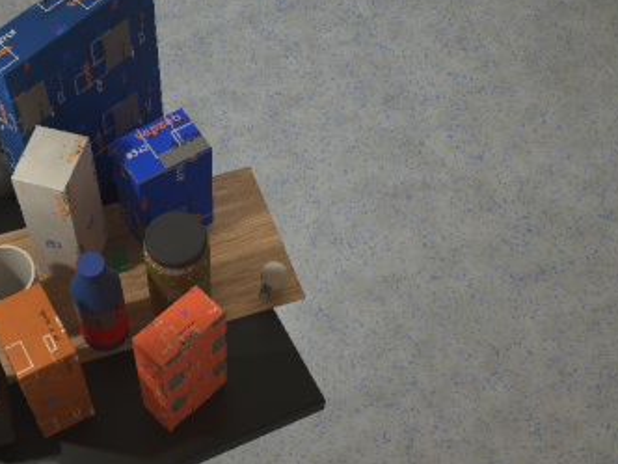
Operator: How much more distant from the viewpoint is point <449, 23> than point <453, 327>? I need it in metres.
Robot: 0.47 m
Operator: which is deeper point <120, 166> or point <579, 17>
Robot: point <579, 17>
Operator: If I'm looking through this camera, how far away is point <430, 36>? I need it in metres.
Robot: 2.56 m
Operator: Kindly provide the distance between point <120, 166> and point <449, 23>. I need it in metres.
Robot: 1.67 m
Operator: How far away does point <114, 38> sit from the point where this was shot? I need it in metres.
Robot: 1.04 m
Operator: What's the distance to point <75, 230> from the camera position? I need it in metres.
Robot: 1.04 m
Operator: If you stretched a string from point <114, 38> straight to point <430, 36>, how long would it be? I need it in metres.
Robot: 1.62 m
